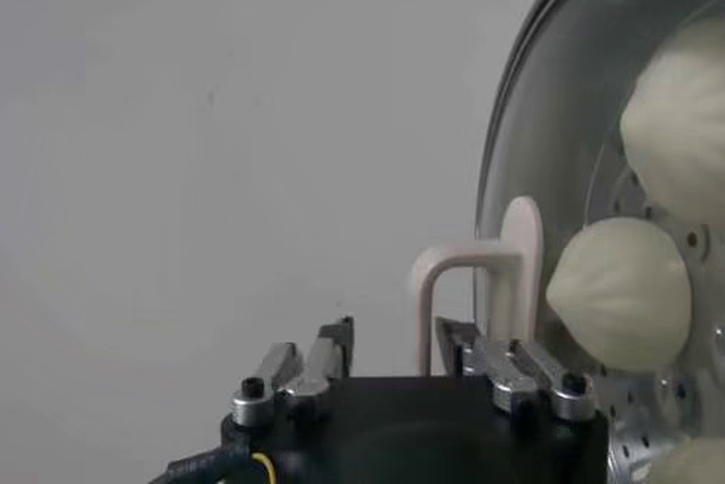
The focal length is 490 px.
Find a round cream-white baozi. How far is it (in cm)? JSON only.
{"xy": [619, 295], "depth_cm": 23.6}
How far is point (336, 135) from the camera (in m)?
0.53
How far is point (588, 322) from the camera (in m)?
0.25
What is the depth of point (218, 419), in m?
0.56
